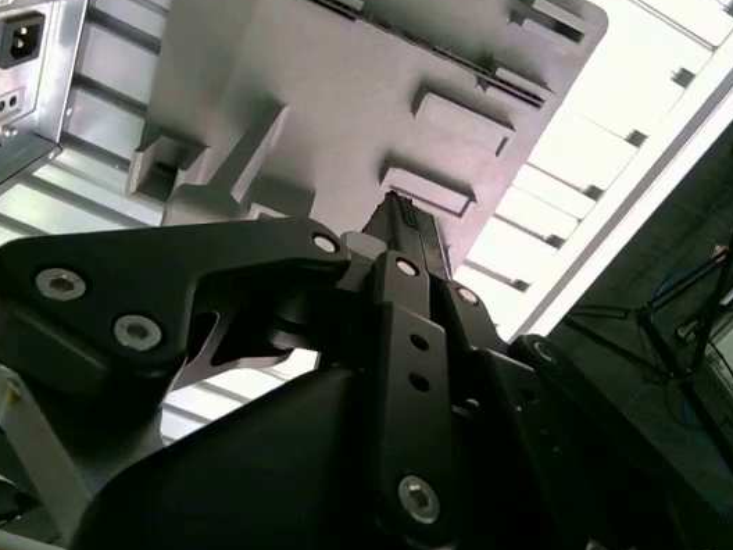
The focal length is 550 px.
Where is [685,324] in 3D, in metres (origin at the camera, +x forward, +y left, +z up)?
(1.372, -0.796, -0.123)

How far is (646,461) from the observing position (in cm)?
9.8

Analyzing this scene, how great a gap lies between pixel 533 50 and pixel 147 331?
0.282 metres

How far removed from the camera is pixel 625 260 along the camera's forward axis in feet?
4.194

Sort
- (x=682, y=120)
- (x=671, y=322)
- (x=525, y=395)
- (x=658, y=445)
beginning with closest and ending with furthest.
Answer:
(x=525, y=395) → (x=682, y=120) → (x=671, y=322) → (x=658, y=445)

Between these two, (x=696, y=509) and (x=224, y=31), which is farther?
(x=224, y=31)

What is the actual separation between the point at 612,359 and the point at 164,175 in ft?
4.556

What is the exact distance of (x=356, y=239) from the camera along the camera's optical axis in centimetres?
13.5

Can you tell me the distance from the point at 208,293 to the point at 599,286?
135.1 centimetres

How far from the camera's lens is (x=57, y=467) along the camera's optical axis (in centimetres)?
6.8

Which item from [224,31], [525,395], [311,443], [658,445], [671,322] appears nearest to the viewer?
[311,443]

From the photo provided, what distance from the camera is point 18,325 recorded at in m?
0.069

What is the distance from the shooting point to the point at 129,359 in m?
0.069

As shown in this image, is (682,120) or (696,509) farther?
(682,120)

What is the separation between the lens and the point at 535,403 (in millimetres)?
91

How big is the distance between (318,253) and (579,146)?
0.268m

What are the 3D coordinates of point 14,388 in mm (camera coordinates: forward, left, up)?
(73, 47, -15)

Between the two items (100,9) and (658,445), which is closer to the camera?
(100,9)

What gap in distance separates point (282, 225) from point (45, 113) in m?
0.279

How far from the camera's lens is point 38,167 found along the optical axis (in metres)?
0.314

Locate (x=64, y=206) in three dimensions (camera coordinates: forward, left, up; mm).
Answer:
(363, 202, 46)

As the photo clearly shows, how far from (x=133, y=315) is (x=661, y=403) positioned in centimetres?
172.6

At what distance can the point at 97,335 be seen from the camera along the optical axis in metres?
0.069
